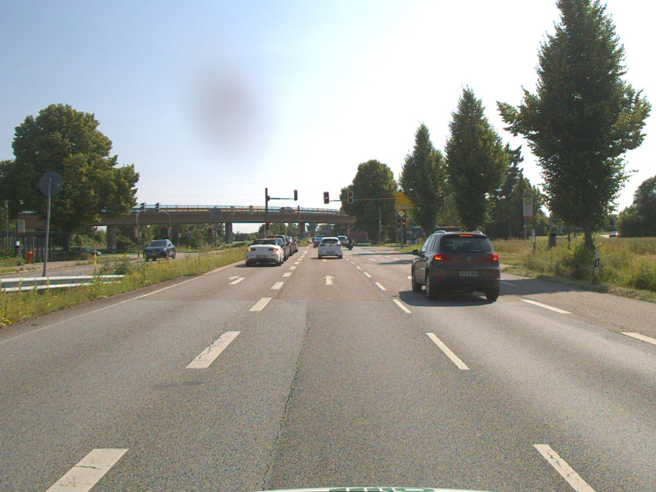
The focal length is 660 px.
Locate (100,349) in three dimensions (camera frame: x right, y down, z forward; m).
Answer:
(-3.14, 1.36, 9.24)

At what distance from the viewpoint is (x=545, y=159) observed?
90.3 feet

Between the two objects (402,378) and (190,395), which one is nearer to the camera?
(190,395)

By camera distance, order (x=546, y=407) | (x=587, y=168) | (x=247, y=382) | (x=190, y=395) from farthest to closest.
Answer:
1. (x=587, y=168)
2. (x=247, y=382)
3. (x=190, y=395)
4. (x=546, y=407)

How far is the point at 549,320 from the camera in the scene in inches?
497

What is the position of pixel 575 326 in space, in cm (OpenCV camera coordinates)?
(442, 138, 1170)

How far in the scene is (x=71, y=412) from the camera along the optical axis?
5899 mm

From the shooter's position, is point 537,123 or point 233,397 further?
point 537,123

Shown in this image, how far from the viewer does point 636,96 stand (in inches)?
1048

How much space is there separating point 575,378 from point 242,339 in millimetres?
4981

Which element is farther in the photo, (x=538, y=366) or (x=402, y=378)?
(x=538, y=366)

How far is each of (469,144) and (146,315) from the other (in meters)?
35.4

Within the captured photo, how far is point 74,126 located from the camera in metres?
63.6

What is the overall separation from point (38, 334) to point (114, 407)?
5.21 m

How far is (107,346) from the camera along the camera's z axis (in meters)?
9.50

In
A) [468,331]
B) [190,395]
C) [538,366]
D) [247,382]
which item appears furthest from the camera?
[468,331]

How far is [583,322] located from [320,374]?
6777mm

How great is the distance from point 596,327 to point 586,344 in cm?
199

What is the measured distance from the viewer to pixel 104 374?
7551mm

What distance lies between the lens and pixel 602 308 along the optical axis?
1466 cm

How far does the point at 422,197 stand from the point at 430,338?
54.6 meters

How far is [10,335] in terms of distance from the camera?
1062cm

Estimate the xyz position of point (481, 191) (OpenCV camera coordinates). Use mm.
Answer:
(10848, -3645, 46319)
